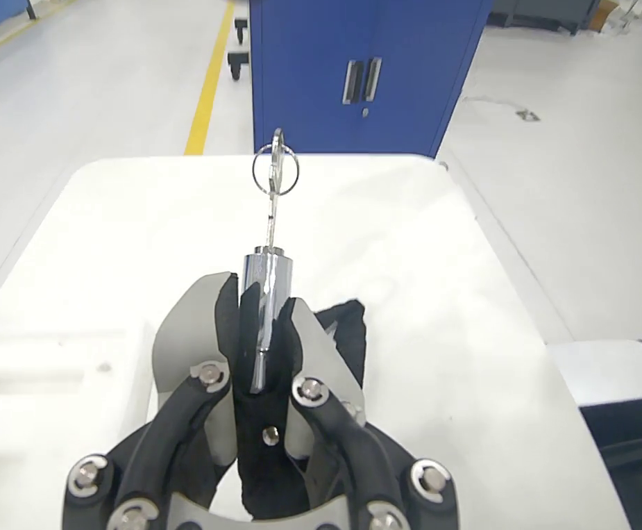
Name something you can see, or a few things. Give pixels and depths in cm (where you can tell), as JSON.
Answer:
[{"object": "chrome lock cylinder", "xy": [267, 294], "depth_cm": 11.5}, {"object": "key", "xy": [274, 171]}]

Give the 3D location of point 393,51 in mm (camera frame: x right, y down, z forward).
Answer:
(191, -574, 990)

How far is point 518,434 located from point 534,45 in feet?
13.846

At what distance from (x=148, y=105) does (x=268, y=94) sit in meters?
1.523

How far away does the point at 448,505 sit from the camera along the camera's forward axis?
66 mm

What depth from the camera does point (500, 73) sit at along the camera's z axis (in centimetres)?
284.3

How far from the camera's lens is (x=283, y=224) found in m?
0.452

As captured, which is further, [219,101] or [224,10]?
[224,10]

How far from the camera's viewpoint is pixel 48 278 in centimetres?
34.4

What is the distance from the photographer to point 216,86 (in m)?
2.312

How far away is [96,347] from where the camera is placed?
0.257m

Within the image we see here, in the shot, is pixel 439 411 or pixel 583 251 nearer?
pixel 439 411

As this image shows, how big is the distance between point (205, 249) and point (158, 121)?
1.921 meters

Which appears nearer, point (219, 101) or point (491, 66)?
point (219, 101)

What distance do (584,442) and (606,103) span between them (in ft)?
10.499

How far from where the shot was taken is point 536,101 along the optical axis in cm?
252.1

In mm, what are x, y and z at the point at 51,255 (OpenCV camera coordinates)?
(-340, -17, 369)

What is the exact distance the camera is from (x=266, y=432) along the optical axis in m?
0.099
